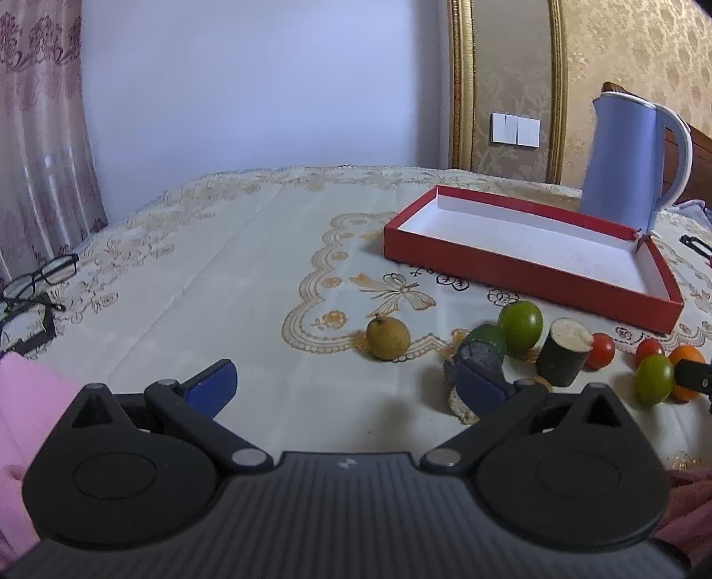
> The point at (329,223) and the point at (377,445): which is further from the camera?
the point at (329,223)
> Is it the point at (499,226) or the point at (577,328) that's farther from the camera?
the point at (499,226)
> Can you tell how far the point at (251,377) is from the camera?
20.0 cm
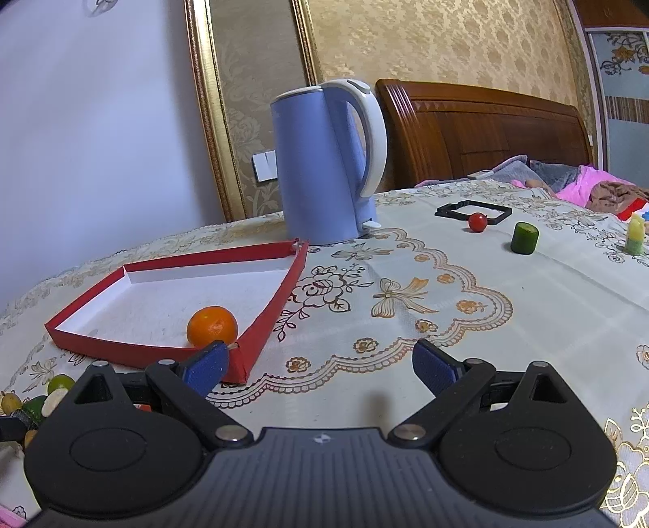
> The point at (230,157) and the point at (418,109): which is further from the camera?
the point at (418,109)
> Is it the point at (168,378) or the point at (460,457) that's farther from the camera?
the point at (168,378)
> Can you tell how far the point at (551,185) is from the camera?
104.4 cm
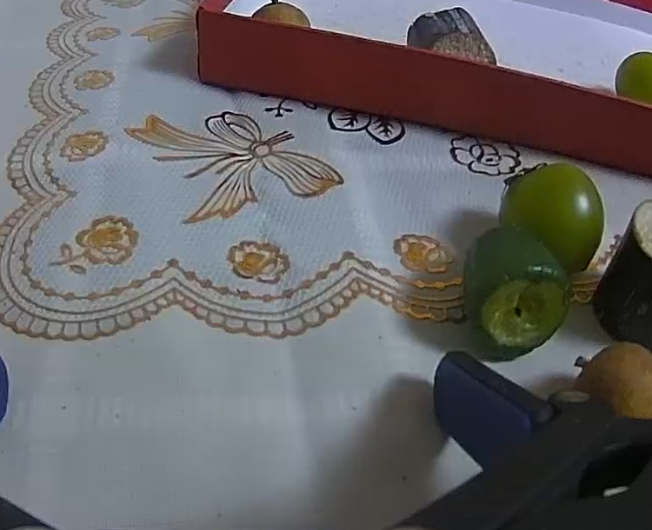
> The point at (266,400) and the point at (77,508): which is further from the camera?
the point at (266,400)
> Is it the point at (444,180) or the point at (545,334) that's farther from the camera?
the point at (444,180)
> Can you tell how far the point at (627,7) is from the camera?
37.2 cm
